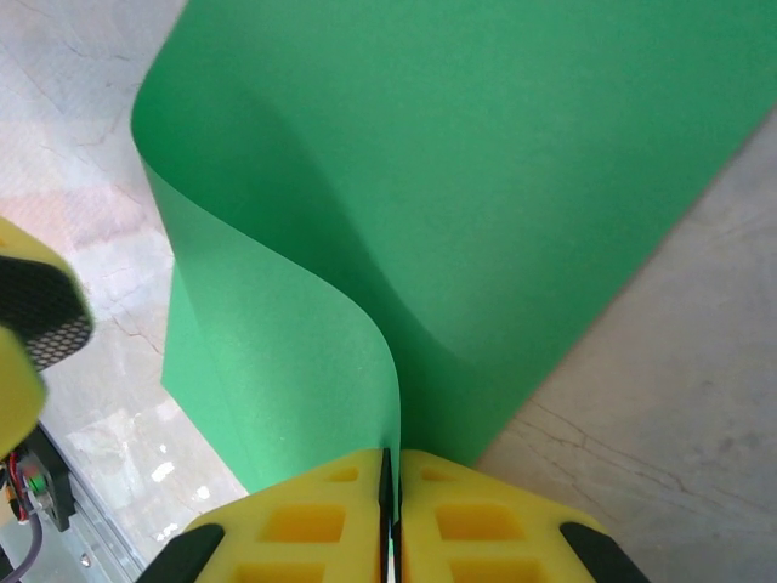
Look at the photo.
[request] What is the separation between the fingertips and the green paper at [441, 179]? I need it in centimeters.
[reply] 5.7cm
